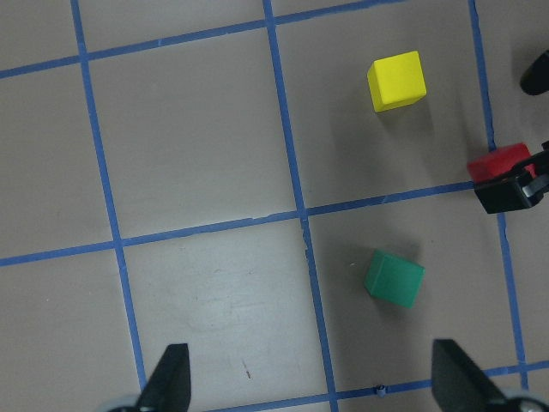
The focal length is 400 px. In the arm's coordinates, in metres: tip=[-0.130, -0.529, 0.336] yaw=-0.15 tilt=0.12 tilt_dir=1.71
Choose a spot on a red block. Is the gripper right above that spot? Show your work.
Red block: at (500, 160)
Where the gripper would land: (298, 253)
Error right in the image: about 0.220 m
Error up in the image: about 0.103 m
Image right, in the arm's axes = (cos(yaw), sin(yaw)) = (cos(-0.15), sin(-0.15)) = (0.989, -0.149)
Image up, in the arm's axes = (-sin(yaw), cos(yaw)) = (0.149, 0.989)
Move = error right * image right + error up * image up = 0.220 * (0.989, -0.149) + 0.103 * (0.149, 0.989) = (0.233, 0.069) m
New position = tip + move = (-0.130, -0.529) + (0.233, 0.069) = (0.103, -0.460) m
Length of the move = sqrt(0.233^2 + 0.069^2) = 0.243 m
Lined up (within 0.02 m)? 0.243 >= 0.02, so no
